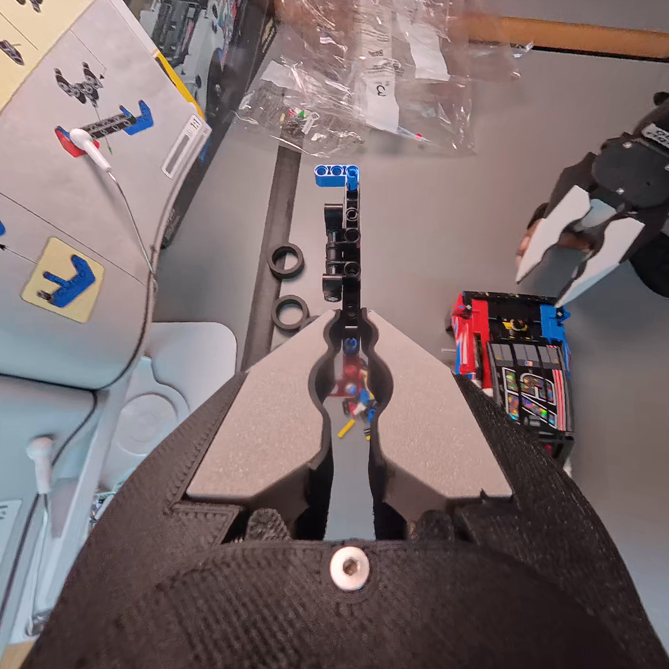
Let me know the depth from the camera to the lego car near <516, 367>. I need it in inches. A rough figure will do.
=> 12 in.
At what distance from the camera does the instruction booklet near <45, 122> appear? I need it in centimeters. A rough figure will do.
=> 19 cm.
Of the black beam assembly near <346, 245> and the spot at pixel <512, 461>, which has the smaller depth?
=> The spot at pixel <512, 461>.
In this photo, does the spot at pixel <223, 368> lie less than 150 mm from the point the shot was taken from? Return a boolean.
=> False
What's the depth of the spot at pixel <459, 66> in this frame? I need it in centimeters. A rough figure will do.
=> 43 cm.
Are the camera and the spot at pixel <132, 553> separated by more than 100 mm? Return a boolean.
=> False
